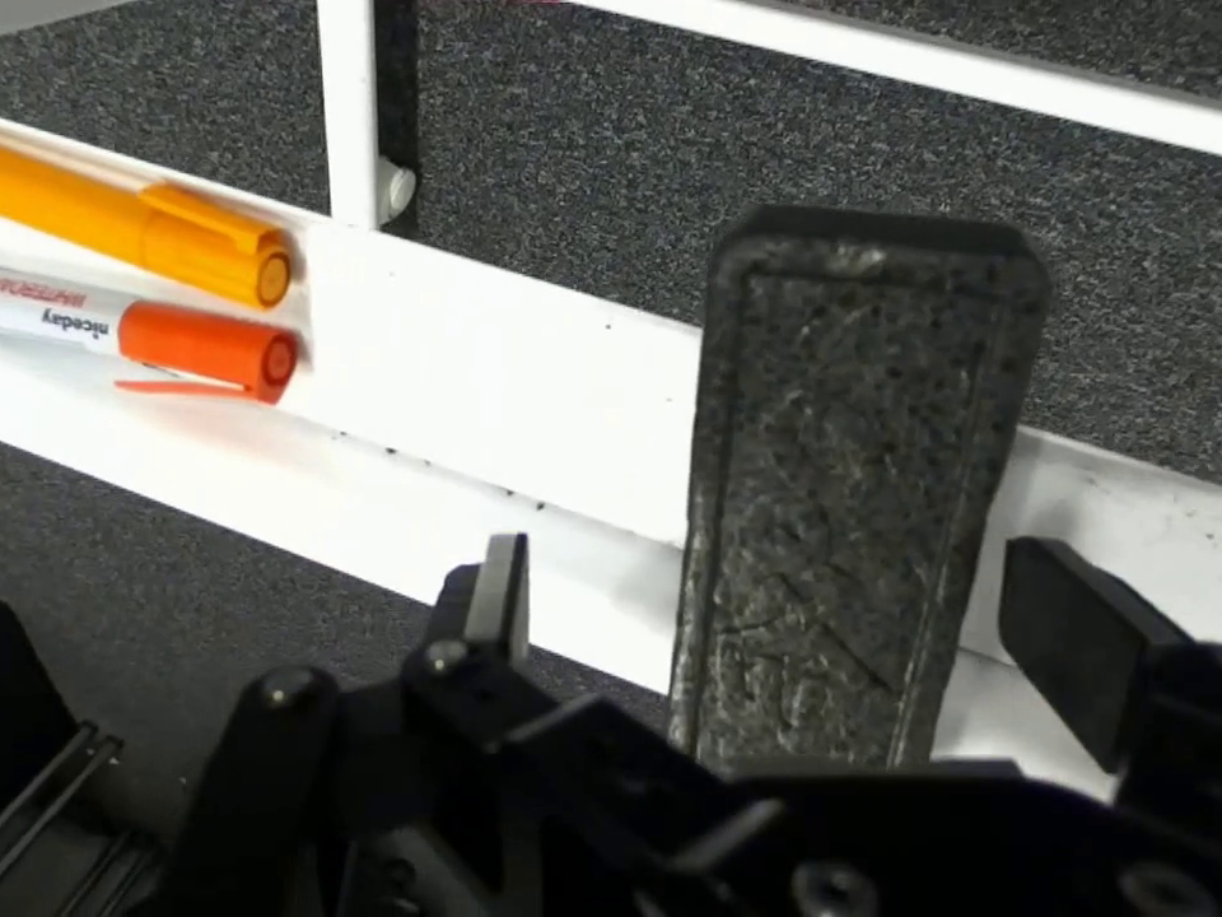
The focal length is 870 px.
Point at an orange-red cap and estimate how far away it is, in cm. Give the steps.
Location: (196, 341)
Endpoints: (119, 344), (296, 361)
Size in pixels = √((296 - 119)² + (361 - 344)²) = 178 px
Real size ≈ 4.5 cm
Depth = focal length × real size / size in pixels = 870 × 4.5 / 178 = 22.0 cm
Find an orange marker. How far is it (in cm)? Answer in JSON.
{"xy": [61, 196], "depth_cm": 20.6}
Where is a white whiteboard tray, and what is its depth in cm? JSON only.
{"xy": [503, 344], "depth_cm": 19.7}
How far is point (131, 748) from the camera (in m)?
2.48
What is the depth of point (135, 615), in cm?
201.7
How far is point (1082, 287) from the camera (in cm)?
89.6
